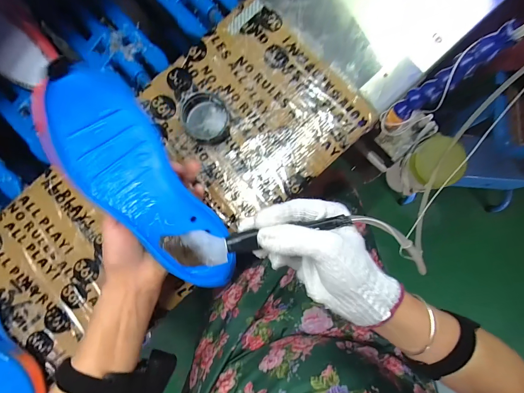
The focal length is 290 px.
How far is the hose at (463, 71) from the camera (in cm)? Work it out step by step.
Edges: (394, 113), (519, 23)
Real size ≈ 16.8 cm
Size in the image = √((519 - 394)² + (113 - 23)²) = 154 px
Depth = focal length × real size / size in the image = 290 × 16.8 / 154 = 31.6 cm
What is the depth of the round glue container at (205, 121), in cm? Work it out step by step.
Edges: (205, 92), (205, 144)
Real size ≈ 6.8 cm
Size in the image = 144 - 92 = 52 px
Depth = focal length × real size / size in the image = 290 × 6.8 / 52 = 37.9 cm
